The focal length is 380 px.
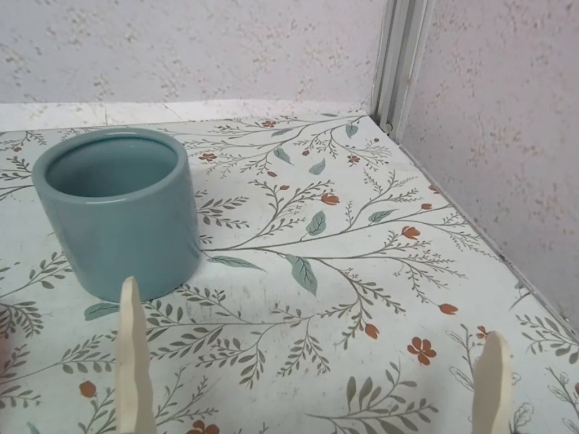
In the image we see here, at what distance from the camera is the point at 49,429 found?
182mm

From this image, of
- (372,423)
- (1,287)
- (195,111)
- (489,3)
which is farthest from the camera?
(195,111)

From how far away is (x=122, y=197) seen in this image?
0.635ft

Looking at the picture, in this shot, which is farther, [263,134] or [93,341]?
[263,134]

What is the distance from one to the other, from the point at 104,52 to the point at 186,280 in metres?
0.293

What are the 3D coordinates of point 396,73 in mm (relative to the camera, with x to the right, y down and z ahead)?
(138, -169, 479)

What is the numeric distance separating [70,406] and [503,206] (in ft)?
1.200

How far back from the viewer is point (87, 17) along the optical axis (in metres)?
0.407

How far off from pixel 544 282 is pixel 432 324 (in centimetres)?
15.8

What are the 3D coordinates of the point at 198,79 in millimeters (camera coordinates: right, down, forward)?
(-102, -148, 462)

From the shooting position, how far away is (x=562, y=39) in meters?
0.280

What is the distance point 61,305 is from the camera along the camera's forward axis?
0.778ft

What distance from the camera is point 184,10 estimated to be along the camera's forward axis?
1.381ft

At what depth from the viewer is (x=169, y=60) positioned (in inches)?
17.51

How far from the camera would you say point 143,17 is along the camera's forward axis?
41.7 centimetres

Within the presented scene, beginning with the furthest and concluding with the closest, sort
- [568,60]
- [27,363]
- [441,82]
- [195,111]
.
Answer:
[195,111]
[441,82]
[568,60]
[27,363]

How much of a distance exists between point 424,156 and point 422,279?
0.251m

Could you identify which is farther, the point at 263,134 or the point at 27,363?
the point at 263,134

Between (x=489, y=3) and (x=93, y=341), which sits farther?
(x=489, y=3)

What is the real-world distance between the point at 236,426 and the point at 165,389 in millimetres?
42

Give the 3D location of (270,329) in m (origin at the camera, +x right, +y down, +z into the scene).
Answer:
(-0.010, 0.063, 0.225)

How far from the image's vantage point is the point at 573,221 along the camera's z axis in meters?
0.280
